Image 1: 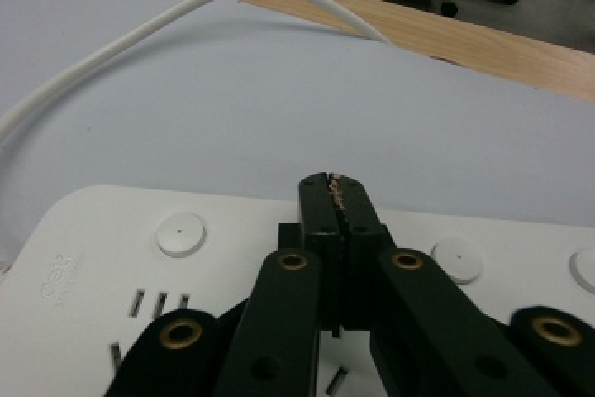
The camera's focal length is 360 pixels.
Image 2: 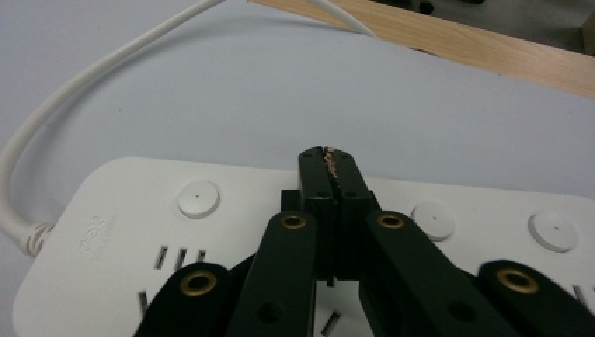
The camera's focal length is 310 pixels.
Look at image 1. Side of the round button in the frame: left.
